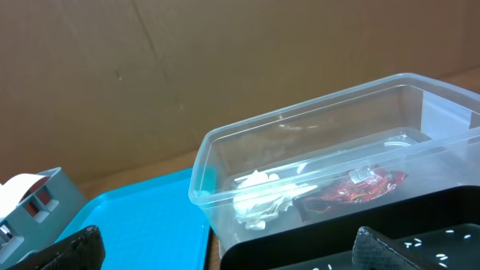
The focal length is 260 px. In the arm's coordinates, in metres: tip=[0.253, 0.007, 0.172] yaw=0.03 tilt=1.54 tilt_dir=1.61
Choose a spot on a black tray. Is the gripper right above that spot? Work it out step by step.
Black tray: pixel (448, 208)
Going straight down, the gripper lands: below the image
Error right in the image ≈ 0.173 m
Error up in the image ≈ 0.132 m
Image right, in the arm's axes = (cos(yaw), sin(yaw)) = (cos(0.03), sin(0.03)) = (1.000, 0.030)
Image up, in the arm's axes = (-sin(yaw), cos(yaw)) = (-0.030, 1.000)
Move = error right · image right + error up · image up = 0.173 · (1.000, 0.030) + 0.132 · (-0.030, 1.000) = (0.169, 0.137) m
New position = tip + move = (0.253, 0.007) + (0.169, 0.137) = (0.422, 0.144) m
Length of the move = √(0.169² + 0.137²) = 0.218 m
Lined up (within 0.02 m)? 0.218 ≥ 0.02, so no
